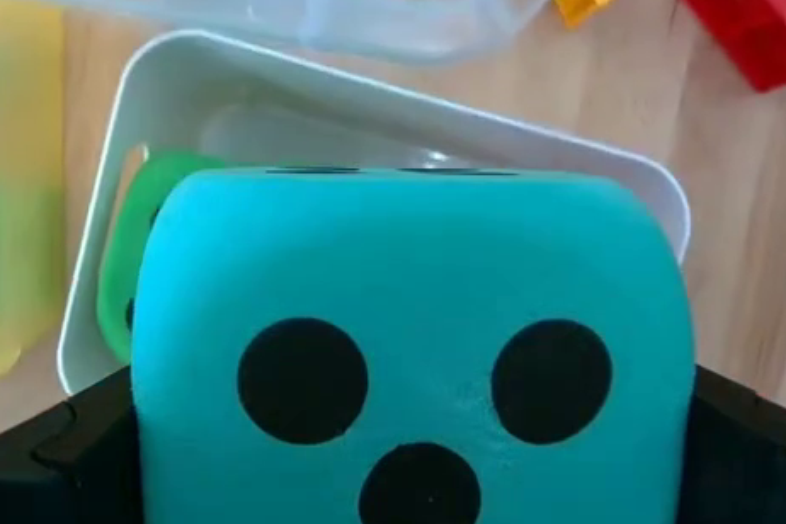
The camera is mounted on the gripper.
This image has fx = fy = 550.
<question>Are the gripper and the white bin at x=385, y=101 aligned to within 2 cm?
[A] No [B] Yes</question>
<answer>[A] No</answer>
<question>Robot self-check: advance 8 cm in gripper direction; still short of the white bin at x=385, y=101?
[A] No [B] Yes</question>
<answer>[B] Yes</answer>
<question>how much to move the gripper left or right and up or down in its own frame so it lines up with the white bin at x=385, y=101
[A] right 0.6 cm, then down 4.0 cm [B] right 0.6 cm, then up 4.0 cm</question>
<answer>[B] right 0.6 cm, then up 4.0 cm</answer>
